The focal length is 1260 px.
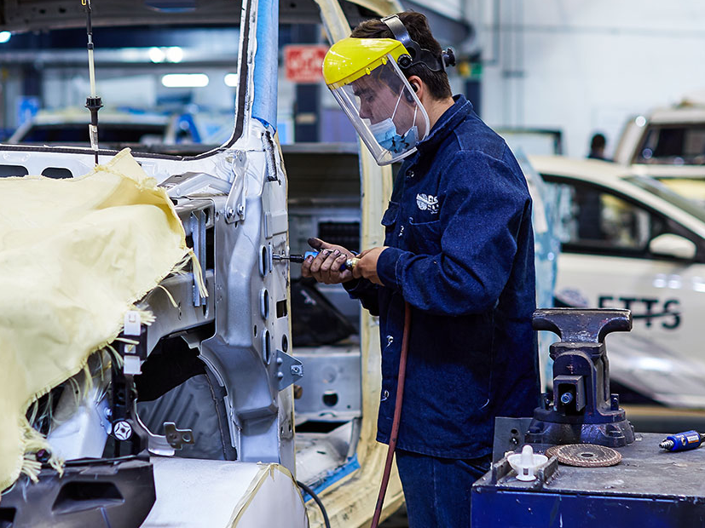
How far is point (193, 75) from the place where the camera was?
21917 mm

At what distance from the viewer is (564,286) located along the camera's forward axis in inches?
292

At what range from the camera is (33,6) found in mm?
4739

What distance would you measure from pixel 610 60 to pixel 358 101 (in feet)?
56.1

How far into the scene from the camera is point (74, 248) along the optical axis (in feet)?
7.45

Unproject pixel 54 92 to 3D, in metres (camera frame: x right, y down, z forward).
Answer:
(-5.26, -3.03, 21.92)

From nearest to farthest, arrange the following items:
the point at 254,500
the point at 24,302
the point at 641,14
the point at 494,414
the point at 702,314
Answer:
the point at 24,302
the point at 254,500
the point at 494,414
the point at 702,314
the point at 641,14

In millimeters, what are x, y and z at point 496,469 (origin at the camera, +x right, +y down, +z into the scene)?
(276, 395, 2429)

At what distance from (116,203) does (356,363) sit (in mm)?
1928

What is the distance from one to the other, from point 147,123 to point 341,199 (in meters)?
8.78

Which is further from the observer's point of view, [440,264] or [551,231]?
[551,231]

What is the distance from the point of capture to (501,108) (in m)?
19.6

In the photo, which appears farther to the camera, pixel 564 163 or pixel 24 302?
pixel 564 163

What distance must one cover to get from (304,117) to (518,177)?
858cm

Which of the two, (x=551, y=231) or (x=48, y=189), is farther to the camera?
(x=551, y=231)

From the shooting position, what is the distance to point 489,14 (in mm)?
19424

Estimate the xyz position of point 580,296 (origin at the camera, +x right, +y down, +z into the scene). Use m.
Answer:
(1.32, 0.19, 7.37)

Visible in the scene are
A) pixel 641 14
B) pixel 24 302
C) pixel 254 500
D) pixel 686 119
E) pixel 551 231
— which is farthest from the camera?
pixel 641 14

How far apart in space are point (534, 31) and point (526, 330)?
17016 millimetres

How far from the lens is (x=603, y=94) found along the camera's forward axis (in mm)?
19545

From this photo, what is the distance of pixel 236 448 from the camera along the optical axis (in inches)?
124

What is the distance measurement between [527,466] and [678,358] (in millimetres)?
5310

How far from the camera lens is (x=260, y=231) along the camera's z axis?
3.04 m
